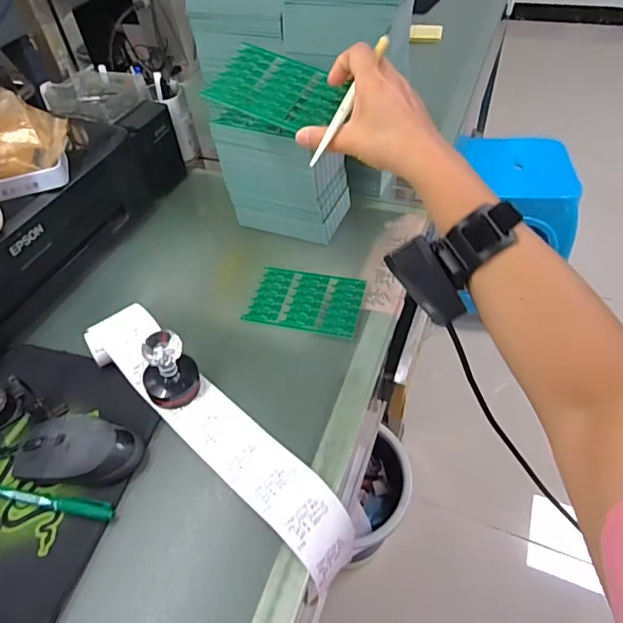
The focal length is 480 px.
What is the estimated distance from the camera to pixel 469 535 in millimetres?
1117

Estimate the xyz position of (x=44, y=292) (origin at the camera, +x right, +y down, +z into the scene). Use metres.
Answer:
(-0.312, -0.022, 0.553)

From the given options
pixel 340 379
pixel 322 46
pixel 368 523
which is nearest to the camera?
pixel 340 379

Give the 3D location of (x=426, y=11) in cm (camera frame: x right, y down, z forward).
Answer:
(27.8, -72.9, 115.7)

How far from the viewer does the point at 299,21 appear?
541mm

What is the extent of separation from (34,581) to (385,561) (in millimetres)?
975

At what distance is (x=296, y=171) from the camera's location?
1.790ft

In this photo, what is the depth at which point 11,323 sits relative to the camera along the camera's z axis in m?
0.524

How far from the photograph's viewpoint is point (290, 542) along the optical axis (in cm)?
37.8

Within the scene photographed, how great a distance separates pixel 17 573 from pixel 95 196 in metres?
0.401

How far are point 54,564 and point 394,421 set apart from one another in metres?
0.827

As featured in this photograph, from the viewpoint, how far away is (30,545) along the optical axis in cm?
39.4

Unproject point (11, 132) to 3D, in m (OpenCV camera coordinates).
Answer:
(-0.331, -0.197, 0.517)

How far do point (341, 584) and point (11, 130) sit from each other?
1154 millimetres

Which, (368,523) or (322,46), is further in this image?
(368,523)

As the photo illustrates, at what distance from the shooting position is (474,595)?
109.5 centimetres

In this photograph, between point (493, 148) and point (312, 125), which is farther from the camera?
point (493, 148)

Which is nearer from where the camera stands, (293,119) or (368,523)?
(293,119)

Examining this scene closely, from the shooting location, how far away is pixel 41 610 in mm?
363

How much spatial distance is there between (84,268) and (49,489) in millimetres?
276

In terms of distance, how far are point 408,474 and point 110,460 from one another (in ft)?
2.036

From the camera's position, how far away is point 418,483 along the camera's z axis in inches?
46.78

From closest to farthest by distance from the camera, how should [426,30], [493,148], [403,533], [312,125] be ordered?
[312,125]
[426,30]
[403,533]
[493,148]
